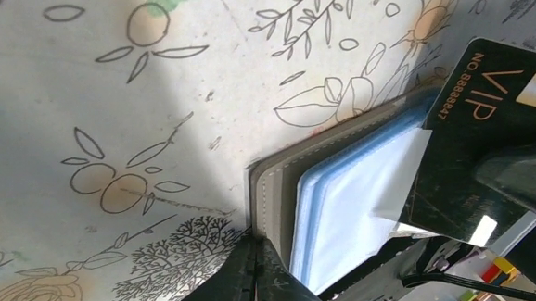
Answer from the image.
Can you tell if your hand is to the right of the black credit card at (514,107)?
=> No.
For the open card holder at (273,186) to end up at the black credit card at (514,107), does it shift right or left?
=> Right.
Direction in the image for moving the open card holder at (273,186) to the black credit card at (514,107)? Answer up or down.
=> Up.
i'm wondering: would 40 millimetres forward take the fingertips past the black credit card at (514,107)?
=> Yes.
